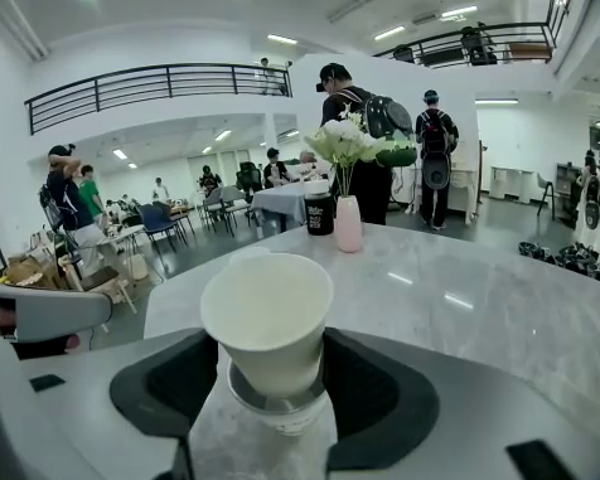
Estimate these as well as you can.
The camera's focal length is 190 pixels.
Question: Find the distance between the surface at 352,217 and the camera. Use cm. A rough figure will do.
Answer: 42 centimeters, roughly.

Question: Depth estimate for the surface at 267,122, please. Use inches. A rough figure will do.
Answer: Somewhere near 162 inches.

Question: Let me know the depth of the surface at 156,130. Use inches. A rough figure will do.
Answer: Its depth is about 119 inches.

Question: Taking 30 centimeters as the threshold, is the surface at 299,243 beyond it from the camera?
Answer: yes

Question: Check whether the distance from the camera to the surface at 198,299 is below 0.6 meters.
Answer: yes

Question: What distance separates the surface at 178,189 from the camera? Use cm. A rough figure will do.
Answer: About 475 centimeters from the camera.

